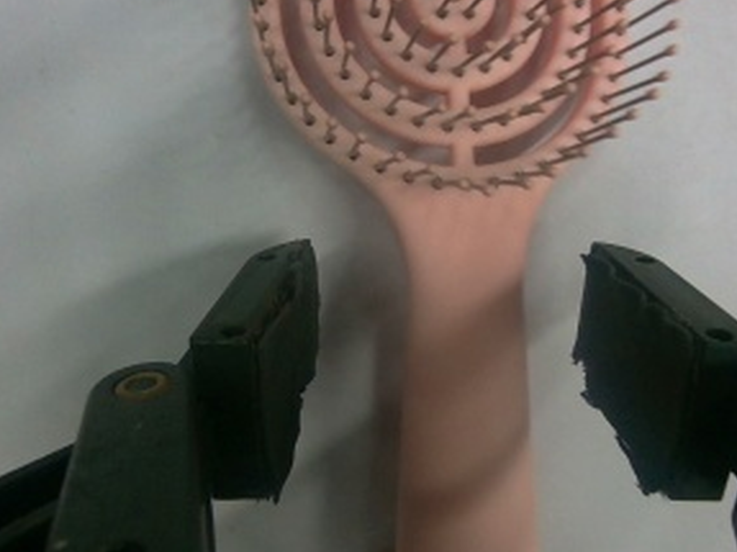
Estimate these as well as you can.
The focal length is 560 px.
| sensor-to-spot at pixel (x=573, y=32) distance | 94 mm |
| the spot at pixel (x=676, y=186) z-depth | 115 mm |
| estimated depth of the spot at pixel (x=250, y=345) | 67 mm |
| the spot at pixel (x=735, y=47) depth | 112 mm |
